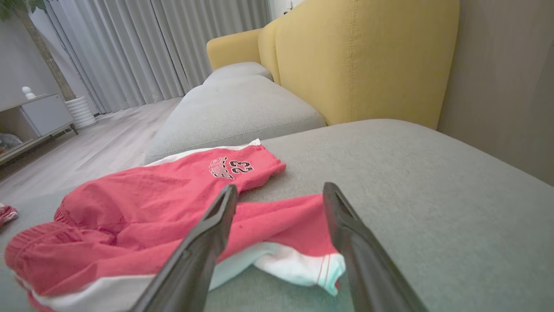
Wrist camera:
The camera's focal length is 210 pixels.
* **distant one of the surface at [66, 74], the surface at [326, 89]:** The surface at [66, 74]
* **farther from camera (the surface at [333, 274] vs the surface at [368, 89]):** The surface at [368, 89]
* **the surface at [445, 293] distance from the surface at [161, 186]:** 0.315 meters
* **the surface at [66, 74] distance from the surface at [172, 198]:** 3.870 meters
